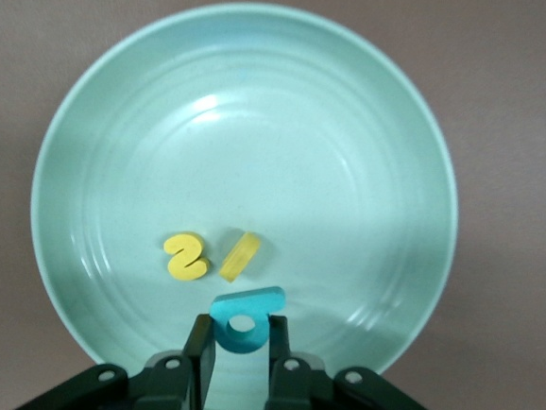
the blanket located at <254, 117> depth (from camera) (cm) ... Blanket not visible
